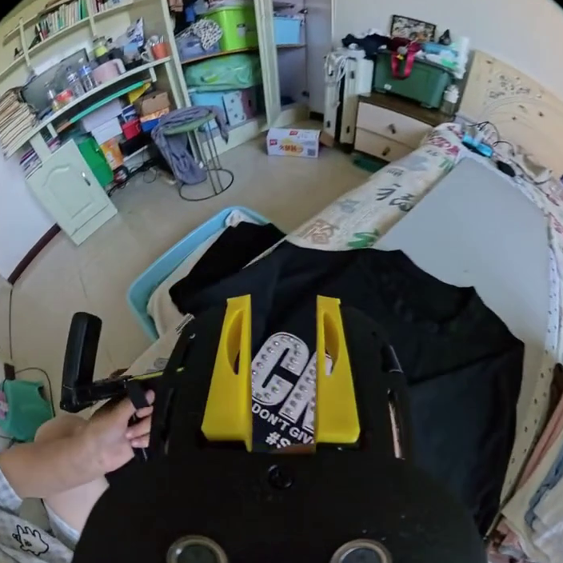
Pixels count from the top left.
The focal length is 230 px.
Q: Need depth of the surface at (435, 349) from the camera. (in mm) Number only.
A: 482
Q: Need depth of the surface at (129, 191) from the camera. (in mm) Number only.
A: 2560
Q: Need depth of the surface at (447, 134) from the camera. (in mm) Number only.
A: 1378
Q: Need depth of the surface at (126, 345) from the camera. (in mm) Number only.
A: 1411
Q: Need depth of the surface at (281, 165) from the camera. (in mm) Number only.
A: 2453
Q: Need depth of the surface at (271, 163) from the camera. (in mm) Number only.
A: 2492
